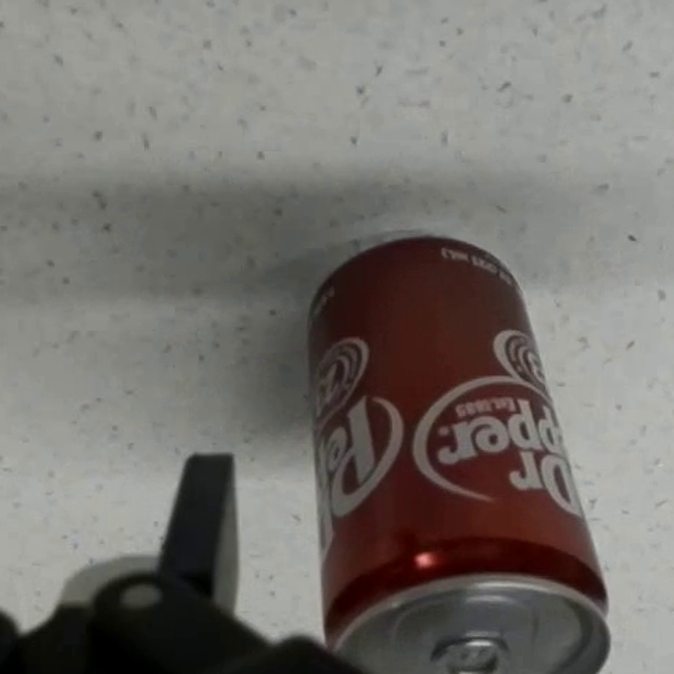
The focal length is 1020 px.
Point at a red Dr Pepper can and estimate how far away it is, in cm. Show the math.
Pixel: (435, 400)
Endpoints: (317, 484), (570, 467)
Size in the image = √((570 - 317)² + (484 - 467)²) = 254 px
Actual size ≈ 5.3 cm
Distance from the camera = focal length · actual size / size in the image = 1020 · 5.3 / 254 = 21.3 cm
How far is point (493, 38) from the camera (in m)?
0.221
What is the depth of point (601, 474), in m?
0.325
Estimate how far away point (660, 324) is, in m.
0.282
